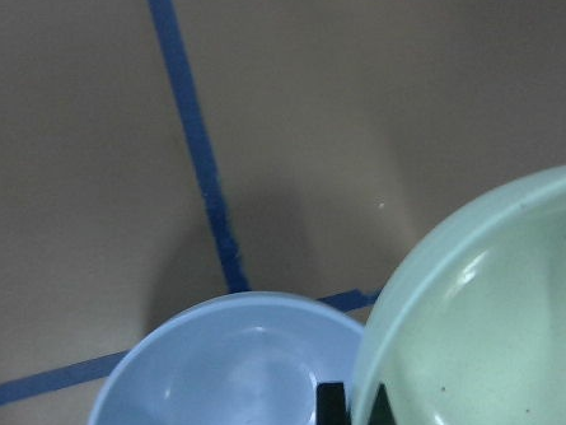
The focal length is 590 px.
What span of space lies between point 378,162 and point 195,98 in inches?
3.44

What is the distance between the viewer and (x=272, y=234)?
0.275 metres

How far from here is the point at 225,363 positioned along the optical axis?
263 millimetres

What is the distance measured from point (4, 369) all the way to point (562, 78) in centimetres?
29.2

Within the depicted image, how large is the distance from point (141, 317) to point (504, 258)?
0.571 ft

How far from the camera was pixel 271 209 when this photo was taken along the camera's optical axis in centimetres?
27.3

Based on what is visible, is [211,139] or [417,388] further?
[211,139]

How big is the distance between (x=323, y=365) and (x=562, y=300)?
11.8 cm

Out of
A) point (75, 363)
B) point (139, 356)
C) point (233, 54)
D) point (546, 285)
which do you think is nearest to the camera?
point (546, 285)

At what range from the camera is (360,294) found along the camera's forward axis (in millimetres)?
282

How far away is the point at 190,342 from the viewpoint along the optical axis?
25.4 centimetres

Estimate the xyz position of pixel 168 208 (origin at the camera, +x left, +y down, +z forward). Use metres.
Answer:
(0.052, -0.002, 0.270)

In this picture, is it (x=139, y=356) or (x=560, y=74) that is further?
(x=560, y=74)

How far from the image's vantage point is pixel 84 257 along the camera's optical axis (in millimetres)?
273

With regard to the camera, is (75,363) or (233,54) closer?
(233,54)

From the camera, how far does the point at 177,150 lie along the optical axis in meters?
0.266

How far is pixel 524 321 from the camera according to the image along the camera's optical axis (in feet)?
0.577

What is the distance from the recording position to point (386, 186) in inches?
10.76

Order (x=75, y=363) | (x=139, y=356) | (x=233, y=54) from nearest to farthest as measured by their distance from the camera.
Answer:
(x=139, y=356), (x=233, y=54), (x=75, y=363)

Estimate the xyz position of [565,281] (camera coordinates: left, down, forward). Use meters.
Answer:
(-0.083, 0.020, 0.171)

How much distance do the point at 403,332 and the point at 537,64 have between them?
0.528 ft

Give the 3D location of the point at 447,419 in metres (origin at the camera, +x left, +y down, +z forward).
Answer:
(-0.052, 0.065, 0.185)

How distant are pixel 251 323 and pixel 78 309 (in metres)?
0.083
